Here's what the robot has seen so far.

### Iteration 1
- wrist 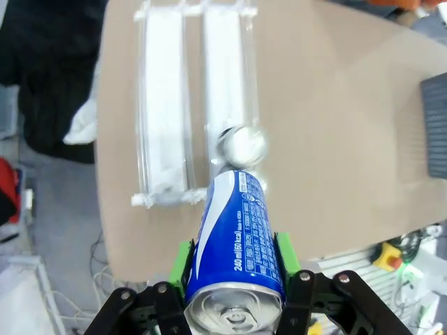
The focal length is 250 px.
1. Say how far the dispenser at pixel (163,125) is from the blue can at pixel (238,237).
Around 14 inches.
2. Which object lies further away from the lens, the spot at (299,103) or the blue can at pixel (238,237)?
The spot at (299,103).
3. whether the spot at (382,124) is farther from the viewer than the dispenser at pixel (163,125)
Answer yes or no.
Yes.
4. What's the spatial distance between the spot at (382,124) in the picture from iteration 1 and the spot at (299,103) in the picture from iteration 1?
Around 9 inches.

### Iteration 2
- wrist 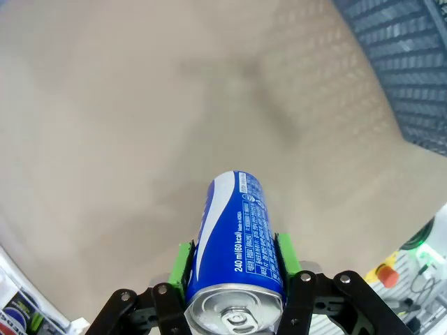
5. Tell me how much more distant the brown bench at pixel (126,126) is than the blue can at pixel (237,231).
Around 4 inches.
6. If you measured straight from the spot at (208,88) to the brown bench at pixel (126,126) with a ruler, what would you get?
Around 3 inches.
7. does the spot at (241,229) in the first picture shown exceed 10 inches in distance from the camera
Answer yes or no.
No.
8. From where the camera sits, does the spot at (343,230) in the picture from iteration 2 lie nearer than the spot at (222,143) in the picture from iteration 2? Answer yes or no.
No.
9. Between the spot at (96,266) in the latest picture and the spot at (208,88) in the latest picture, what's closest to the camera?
The spot at (208,88) in the latest picture.
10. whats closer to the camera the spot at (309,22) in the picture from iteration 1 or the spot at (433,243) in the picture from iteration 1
The spot at (309,22) in the picture from iteration 1.
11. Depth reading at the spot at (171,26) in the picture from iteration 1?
Around 17 inches.
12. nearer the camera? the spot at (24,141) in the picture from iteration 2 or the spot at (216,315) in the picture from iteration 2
The spot at (216,315) in the picture from iteration 2.
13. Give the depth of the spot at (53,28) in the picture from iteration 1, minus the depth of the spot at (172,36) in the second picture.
15 inches.
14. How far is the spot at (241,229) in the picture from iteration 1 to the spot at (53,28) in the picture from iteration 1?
Around 36 inches.
